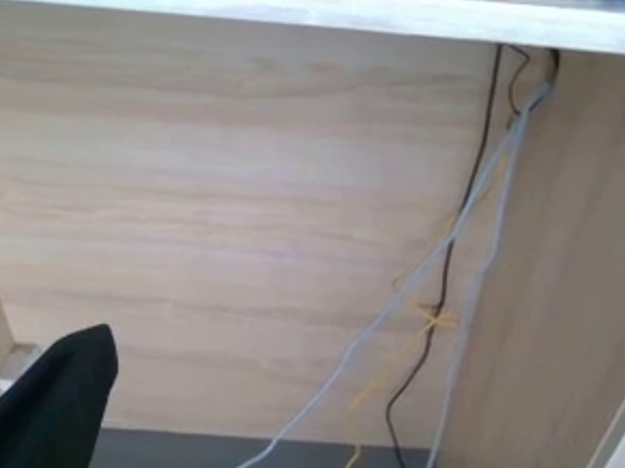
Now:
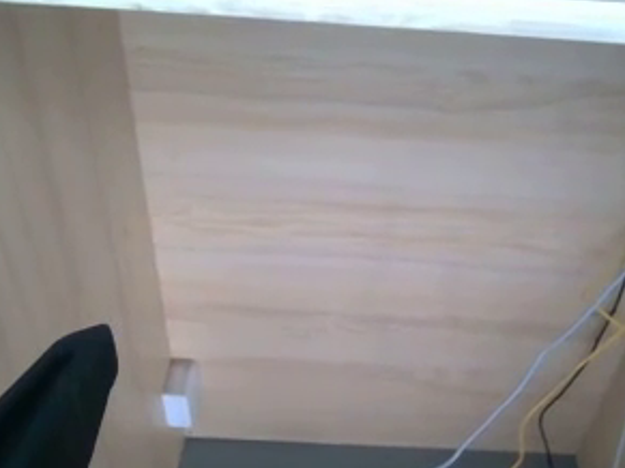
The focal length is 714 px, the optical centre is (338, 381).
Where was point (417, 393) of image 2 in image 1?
[267, 383]
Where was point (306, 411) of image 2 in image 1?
[160, 397]
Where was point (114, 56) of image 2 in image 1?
out of view
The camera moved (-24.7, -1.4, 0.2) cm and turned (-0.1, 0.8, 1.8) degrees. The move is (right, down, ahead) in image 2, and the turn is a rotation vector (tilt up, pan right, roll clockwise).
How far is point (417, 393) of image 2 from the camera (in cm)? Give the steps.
In image 1: (267, 383)
Lens distortion: small
Without the rotation = (267, 383) rotated by (0.1, -0.8, -1.8) degrees = (257, 384)
Shift in x = 257 - 417 = -160 px
Pixels from centre = 257 - 338 = -81 px
Depth = (focal length × move right - pixels from centre × move ahead) / shift = (714 × (-24.7) - (-81) × 0.2) / (-160) = (-17635.8 - (-16.2)) / (-160) = -17619.6 / (-160) = 110.1 cm
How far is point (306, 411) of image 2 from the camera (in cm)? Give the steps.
In image 1: (160, 397)
Lens distortion: small
Without the rotation = (160, 397) rotated by (0.1, -0.8, -1.8) degrees = (150, 402)
Shift in x = 150 - 306 = -156 px
Pixels from centre = 150 - 338 = -188 px
Depth = (focal length × move right - pixels from centre × move ahead) / shift = (714 × (-24.7) - (-188) × 0.2) / (-156) = (-17635.8 - (-37.6)) / (-156) = -17598.2 / (-156) = 112.8 cm
